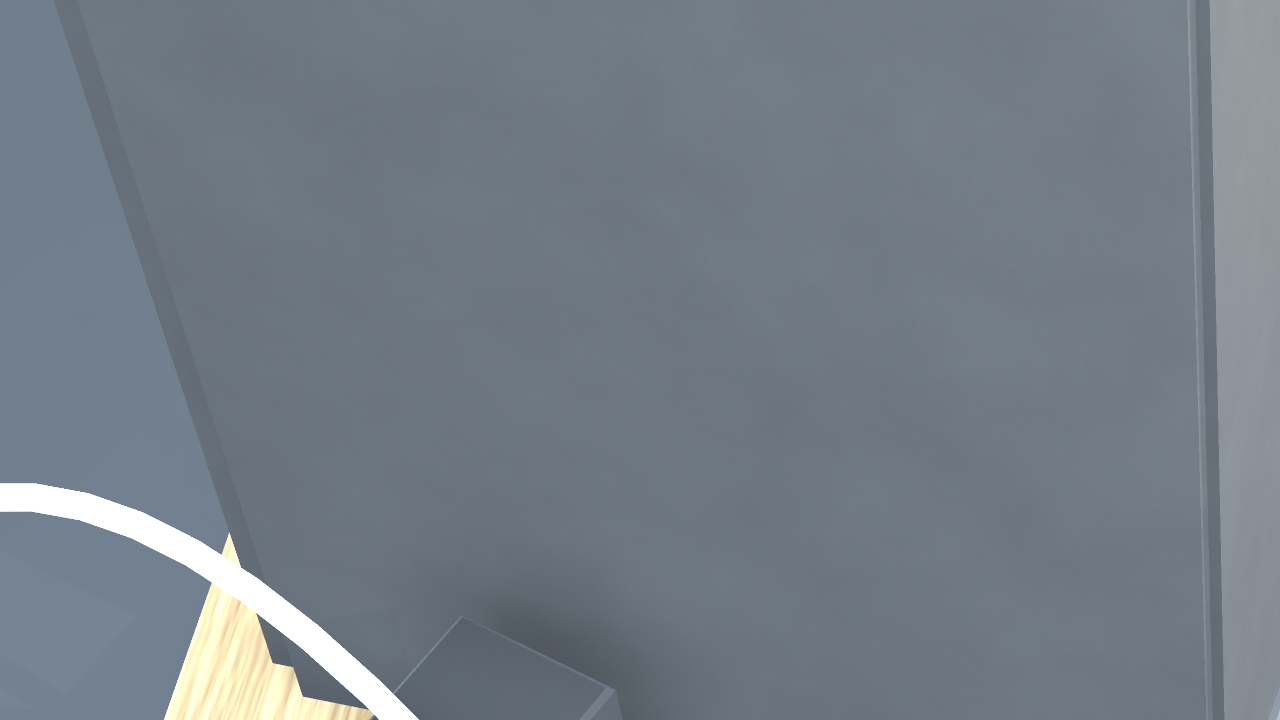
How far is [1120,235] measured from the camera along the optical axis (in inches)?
36.21

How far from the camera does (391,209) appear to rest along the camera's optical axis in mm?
1009

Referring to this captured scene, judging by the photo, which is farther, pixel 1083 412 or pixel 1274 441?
pixel 1274 441

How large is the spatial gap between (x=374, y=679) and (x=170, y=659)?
162 mm

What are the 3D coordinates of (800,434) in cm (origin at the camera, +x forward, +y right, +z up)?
(102.2, 4.6, -2.1)

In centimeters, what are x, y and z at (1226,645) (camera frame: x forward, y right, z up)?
(104.9, 17.3, -8.4)

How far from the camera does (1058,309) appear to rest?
948mm

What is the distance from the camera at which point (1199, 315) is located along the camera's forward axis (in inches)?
36.92

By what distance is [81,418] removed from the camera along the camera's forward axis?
4.331 feet

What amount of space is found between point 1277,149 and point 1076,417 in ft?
0.317

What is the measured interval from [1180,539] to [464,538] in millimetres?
236

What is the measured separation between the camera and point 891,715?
110.9 centimetres

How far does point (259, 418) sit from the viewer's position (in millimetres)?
1104

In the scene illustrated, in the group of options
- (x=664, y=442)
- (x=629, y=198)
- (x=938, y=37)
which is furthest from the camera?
(x=664, y=442)

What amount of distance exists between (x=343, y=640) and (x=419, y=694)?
0.079m

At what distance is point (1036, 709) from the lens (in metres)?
1.082

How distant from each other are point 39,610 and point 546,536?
0.244 meters

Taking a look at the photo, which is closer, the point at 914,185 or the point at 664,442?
the point at 914,185

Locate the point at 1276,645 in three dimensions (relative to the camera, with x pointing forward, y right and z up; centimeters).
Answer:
(115.2, 20.6, -9.2)

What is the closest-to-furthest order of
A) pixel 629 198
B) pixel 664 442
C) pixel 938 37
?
pixel 938 37 → pixel 629 198 → pixel 664 442

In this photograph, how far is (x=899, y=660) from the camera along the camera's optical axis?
1086 mm

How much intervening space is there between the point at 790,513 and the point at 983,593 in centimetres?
6.1
